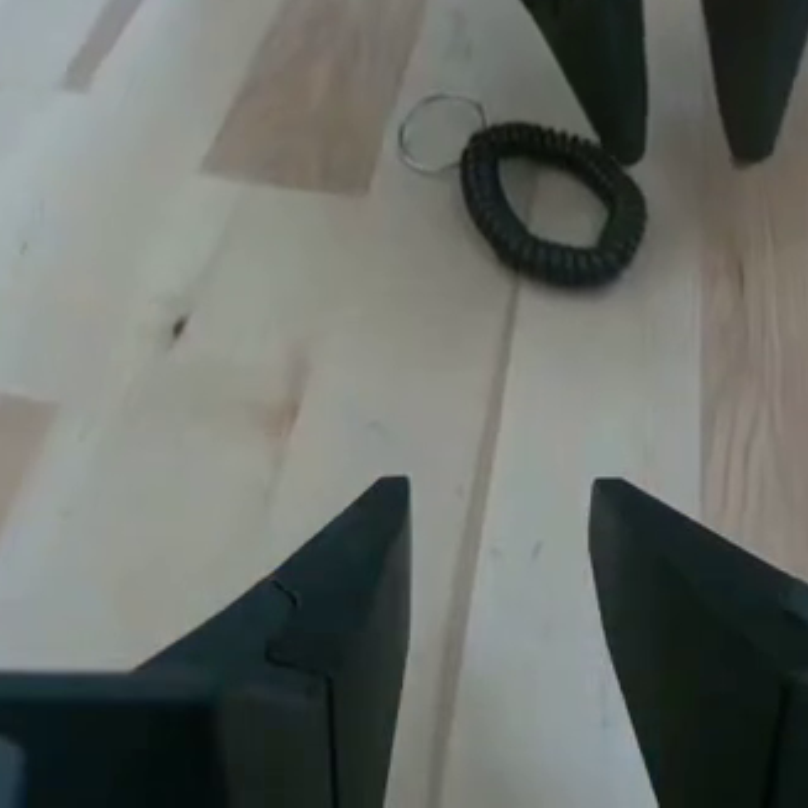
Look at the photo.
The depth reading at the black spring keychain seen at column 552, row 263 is 0.191 m.
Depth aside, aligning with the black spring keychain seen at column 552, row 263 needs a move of 0.020 m right and 0.012 m up.
